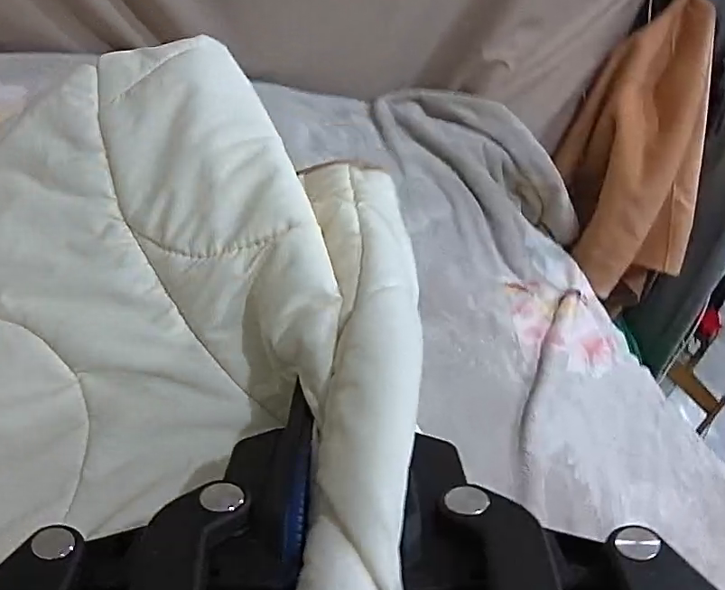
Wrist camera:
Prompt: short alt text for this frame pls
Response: Black gripper grasping a cream quilt on a bed

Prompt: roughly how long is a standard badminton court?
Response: About 13.4 m

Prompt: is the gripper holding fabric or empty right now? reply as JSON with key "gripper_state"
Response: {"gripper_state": "holding fabric"}

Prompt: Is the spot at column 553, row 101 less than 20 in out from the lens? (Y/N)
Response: N

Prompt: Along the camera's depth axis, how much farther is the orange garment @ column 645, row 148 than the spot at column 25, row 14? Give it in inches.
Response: ~13.5 in

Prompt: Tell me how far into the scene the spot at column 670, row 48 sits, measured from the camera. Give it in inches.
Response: ~28.7 in

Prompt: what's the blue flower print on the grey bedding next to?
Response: The flower print on the grey bedding is pink, not blue, and it's near the hanging orange-brown cloth.

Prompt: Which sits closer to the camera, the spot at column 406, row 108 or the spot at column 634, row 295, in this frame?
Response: the spot at column 406, row 108

